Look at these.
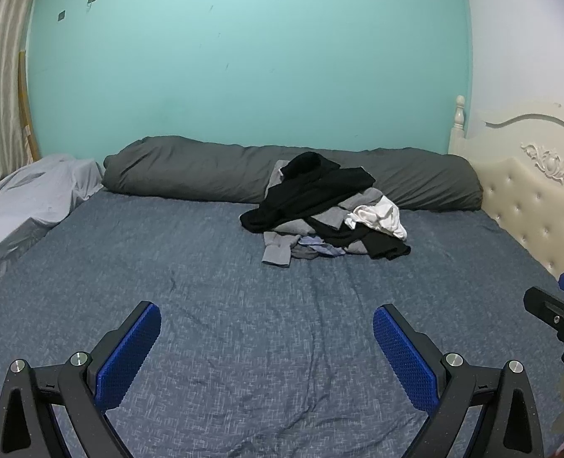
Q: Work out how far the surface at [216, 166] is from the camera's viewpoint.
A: Roughly 99.0 cm.
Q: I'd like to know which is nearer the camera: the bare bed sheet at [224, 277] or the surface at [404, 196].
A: It looks like the bare bed sheet at [224, 277] is nearer.
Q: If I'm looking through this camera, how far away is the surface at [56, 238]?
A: It's 68.1 cm away.
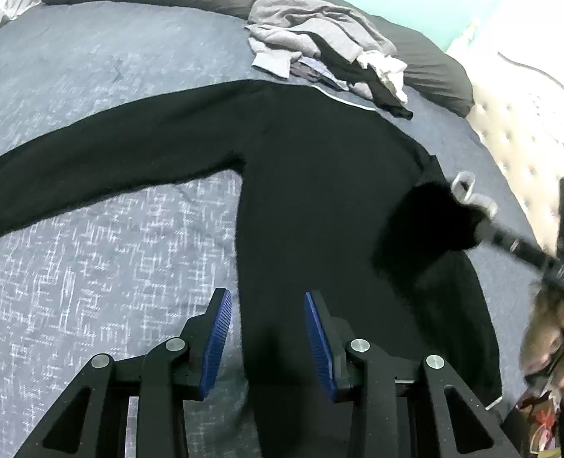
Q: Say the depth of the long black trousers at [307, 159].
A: 31.8 cm or so.
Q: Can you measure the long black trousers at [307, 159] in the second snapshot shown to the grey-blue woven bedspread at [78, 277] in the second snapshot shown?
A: Just about 28.0 cm.
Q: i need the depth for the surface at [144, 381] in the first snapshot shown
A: Close to 35.6 cm.
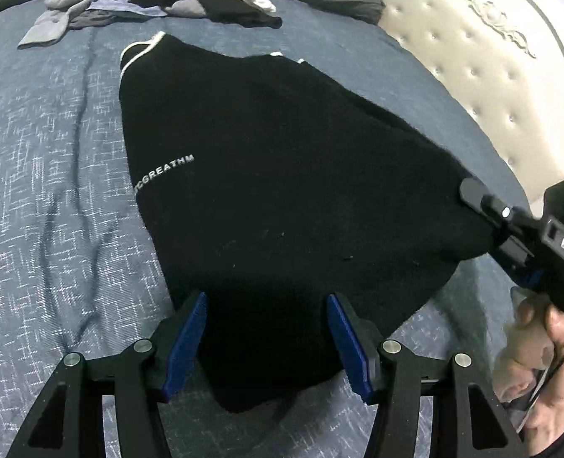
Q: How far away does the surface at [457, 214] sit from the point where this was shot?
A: The surface at [457, 214] sits about 17.0 cm away.
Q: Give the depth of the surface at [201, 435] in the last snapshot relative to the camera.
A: The depth is 10.5 cm.
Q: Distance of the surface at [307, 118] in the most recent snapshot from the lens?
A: Roughly 19.5 cm.
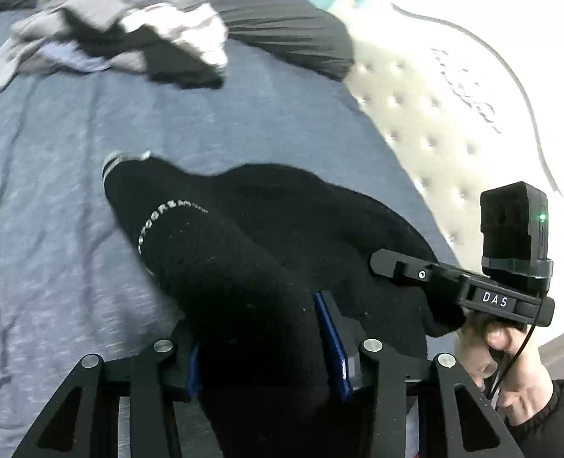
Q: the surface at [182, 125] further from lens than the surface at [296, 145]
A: no
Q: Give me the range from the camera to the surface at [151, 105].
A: Approximately 31.6 cm.
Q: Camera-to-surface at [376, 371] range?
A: Around 6.6 cm.
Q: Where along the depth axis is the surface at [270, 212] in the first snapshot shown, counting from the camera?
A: Looks like 81.2 cm.
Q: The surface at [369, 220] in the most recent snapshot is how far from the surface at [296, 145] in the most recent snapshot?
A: Roughly 37.0 cm in a straight line.
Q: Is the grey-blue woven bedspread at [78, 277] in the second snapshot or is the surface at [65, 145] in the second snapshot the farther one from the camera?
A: Looks like the surface at [65, 145] in the second snapshot.
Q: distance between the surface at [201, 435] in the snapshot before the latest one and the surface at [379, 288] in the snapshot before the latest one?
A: It comes to 14.0 cm.
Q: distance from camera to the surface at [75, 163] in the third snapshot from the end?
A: It's about 18.2 cm away.
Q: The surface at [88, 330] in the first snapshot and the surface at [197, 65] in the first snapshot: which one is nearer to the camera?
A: That would be the surface at [88, 330] in the first snapshot.
